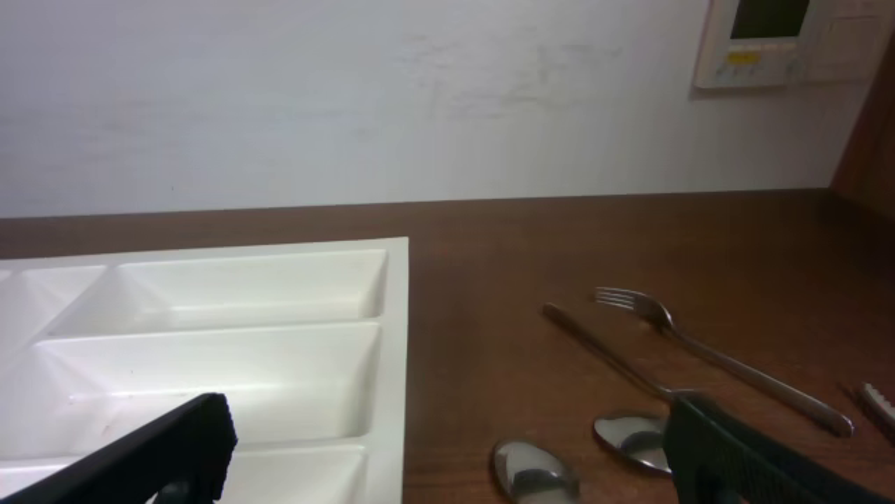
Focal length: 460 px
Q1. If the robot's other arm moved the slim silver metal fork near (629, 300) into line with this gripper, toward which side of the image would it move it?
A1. left

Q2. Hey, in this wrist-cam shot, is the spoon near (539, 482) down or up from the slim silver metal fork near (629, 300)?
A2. down

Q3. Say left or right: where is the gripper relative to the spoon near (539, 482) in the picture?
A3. left

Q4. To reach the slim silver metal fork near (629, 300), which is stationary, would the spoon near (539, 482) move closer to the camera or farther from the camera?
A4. farther

